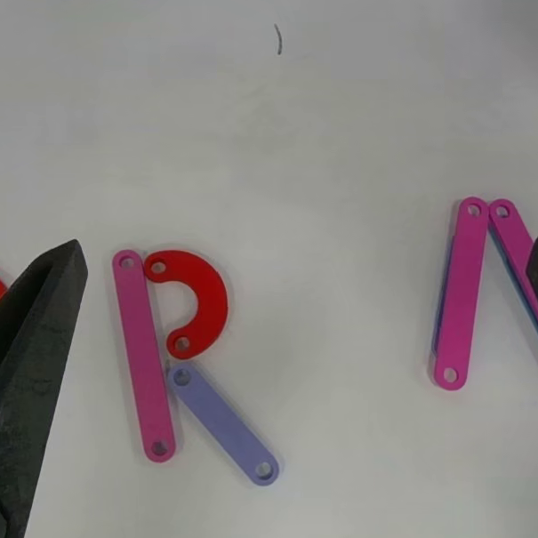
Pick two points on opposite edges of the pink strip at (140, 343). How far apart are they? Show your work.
Real span ≈ 13.0 cm
Endpoints: (124, 250), (162, 461)
Span in the image = sqrt((162 - 124)^2 + (461 - 250)^2) = 214 px
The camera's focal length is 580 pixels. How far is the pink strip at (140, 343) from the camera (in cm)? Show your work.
Distance from the camera = focal length * real span / span in the image = 580 * 13.0 / 214 = 35.2 cm
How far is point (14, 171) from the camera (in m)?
0.381
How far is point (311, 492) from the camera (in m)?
0.332
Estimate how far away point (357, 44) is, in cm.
44.2
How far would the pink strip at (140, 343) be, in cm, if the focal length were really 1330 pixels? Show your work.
Distance from the camera = focal length * real span / span in the image = 1330 * 13.0 / 214 = 80.8 cm
